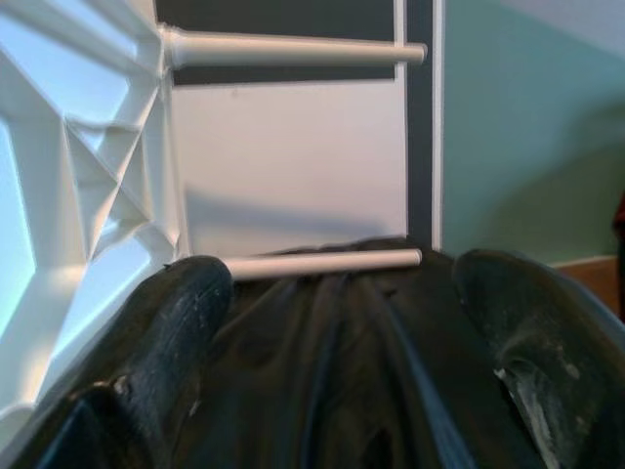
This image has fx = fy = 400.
larger camera distance the spot at pixel (329, 408) or the spot at pixel (309, 309) ... the spot at pixel (309, 309)
the spot at pixel (159, 275) minus the spot at pixel (600, 357) depth ... 22 millimetres
range the spot at pixel (159, 275) to the spot at pixel (205, 314) ... 12 millimetres
the spot at pixel (379, 449) z distance from camera ... 296 millimetres
camera depth of the spot at pixel (205, 314) ... 82 millimetres
the spot at pixel (299, 342) z distance from camera ... 441 millimetres
